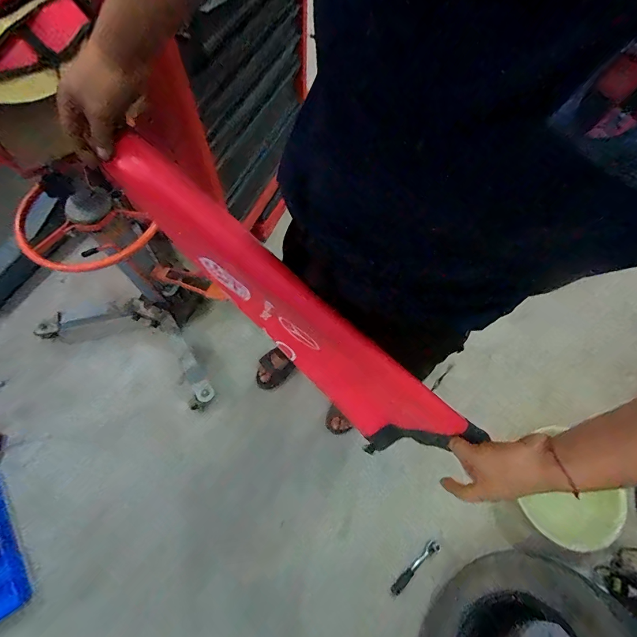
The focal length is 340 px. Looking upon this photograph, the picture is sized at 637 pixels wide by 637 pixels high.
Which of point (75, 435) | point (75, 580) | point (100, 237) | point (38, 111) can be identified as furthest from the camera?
point (75, 435)

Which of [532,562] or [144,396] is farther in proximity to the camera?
[144,396]

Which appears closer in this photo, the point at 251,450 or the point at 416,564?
the point at 416,564

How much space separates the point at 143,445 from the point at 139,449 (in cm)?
1.8

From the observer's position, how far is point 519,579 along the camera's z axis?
0.946 meters

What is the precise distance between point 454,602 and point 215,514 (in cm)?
80.5

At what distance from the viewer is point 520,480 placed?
364 millimetres

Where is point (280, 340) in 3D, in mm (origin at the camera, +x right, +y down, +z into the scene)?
(-73, 43, 652)

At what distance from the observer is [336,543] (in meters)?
1.178

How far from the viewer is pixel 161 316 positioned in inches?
51.08

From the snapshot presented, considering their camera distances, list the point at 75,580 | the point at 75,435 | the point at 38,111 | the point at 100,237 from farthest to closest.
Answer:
the point at 75,435 > the point at 75,580 > the point at 100,237 > the point at 38,111

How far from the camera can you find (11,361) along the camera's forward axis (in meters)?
1.323

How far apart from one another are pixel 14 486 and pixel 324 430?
1.062 meters

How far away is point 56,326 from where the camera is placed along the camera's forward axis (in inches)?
50.68

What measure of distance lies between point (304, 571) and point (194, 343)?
2.885 ft

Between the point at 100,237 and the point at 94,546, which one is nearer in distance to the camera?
the point at 100,237

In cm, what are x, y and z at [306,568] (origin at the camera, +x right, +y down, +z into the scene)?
(-4.1, 85.8, 117.1)

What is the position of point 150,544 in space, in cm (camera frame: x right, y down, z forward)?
(-55.7, 74.8, 112.7)

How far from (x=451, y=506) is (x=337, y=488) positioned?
0.390 m

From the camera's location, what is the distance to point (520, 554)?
98.5cm

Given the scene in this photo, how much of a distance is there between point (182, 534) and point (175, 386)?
1.651 ft

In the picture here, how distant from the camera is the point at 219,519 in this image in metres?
1.200

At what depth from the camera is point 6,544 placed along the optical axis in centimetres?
104.1
